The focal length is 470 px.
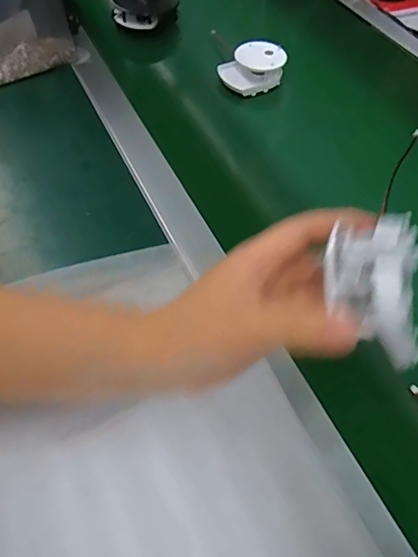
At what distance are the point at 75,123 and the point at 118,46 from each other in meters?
0.216

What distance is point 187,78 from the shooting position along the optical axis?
1.203 m

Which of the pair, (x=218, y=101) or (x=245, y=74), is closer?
(x=245, y=74)

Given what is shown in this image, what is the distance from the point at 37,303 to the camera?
0.288 m

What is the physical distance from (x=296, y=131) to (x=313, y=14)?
0.908ft

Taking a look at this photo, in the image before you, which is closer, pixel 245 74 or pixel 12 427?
pixel 12 427

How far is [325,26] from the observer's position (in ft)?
3.407

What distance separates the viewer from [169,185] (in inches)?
32.87

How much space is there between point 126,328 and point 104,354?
2.3 cm

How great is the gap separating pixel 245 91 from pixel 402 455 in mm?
435

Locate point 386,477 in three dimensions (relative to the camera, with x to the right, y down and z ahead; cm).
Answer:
(12.6, 14.1, 34.8)

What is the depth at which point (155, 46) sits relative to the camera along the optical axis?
711mm

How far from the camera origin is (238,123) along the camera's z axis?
127.0 cm

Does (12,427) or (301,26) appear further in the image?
(301,26)

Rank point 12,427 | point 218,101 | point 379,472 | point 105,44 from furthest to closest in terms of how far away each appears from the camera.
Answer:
point 218,101, point 105,44, point 379,472, point 12,427

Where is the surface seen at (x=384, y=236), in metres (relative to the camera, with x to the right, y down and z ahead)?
(0.083, -0.020, 0.225)

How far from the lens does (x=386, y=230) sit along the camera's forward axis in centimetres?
22.7

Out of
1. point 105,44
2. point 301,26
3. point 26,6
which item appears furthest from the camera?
point 301,26

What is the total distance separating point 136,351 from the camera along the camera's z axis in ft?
0.891

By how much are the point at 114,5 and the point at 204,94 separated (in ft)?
1.981

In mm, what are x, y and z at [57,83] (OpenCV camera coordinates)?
(-191, -246, 582)

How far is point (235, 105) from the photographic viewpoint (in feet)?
3.991

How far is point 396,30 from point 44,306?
0.675 metres
